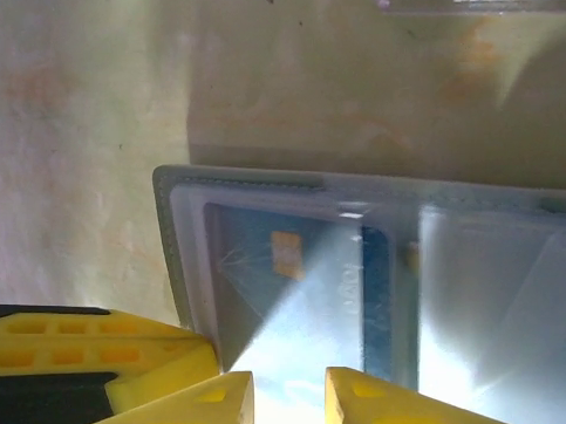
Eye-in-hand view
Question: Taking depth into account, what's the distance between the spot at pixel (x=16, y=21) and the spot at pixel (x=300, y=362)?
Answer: Roughly 177 mm in a straight line.

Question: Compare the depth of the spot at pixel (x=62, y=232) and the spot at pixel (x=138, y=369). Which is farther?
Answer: The spot at pixel (x=62, y=232) is the farther one.

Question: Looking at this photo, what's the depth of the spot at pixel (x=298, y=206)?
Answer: That's 104 mm.

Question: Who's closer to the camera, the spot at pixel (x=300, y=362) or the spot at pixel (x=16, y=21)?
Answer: The spot at pixel (x=300, y=362).

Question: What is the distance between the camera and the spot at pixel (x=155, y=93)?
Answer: Somewhere near 140 mm.

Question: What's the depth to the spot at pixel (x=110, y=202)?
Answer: That's 171 mm.

